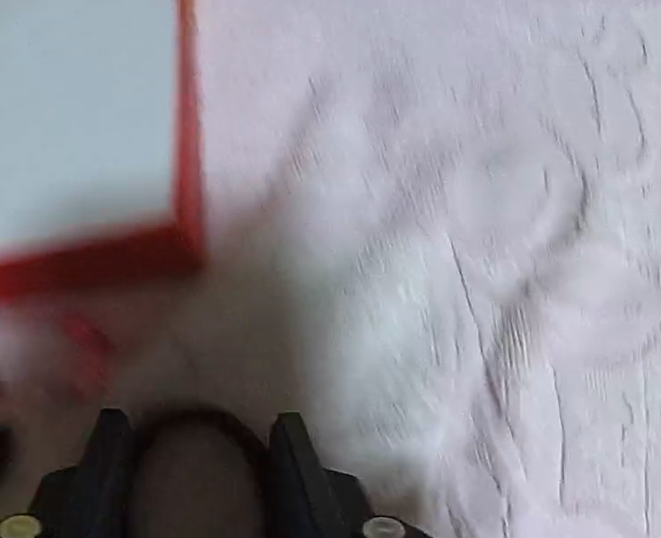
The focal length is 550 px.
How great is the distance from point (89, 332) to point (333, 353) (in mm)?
69

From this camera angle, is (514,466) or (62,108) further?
(62,108)

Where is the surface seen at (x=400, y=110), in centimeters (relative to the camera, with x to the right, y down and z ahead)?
(2.6, -5.5, 18.9)

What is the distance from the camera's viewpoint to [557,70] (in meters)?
0.198

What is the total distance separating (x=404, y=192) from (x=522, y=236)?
0.129 feet

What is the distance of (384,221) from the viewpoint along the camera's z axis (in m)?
0.165

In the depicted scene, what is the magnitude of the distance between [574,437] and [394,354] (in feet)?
0.181

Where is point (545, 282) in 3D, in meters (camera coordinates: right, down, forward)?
(0.064, 0.004, 0.153)

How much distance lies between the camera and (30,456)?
12.8 centimetres

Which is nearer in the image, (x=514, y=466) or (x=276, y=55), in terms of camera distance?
(x=514, y=466)

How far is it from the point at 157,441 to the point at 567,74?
197 mm

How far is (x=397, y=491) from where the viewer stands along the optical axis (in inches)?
4.96

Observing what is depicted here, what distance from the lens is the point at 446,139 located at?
0.181 meters

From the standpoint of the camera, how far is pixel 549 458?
0.425 ft

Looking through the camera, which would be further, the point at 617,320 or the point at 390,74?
the point at 390,74

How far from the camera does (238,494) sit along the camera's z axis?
12.6 cm

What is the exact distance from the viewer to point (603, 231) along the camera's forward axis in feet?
0.528

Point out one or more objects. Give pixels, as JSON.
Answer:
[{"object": "dark red bangle", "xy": [199, 515]}, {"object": "red-rimmed box lid", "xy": [190, 71]}]
